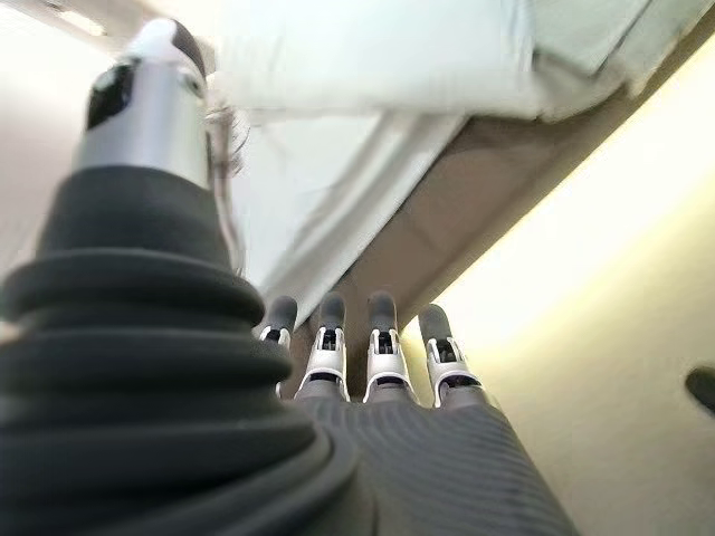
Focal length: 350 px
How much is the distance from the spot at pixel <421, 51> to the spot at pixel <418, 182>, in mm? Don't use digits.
Two hundred fifty-two millimetres.
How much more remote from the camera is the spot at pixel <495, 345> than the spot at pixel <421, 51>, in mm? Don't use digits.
One hundred eighty-one millimetres.
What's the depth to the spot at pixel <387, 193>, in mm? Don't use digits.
Seven hundred fifty-seven millimetres.
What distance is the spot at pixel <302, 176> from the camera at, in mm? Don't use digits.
Eight hundred nine millimetres.
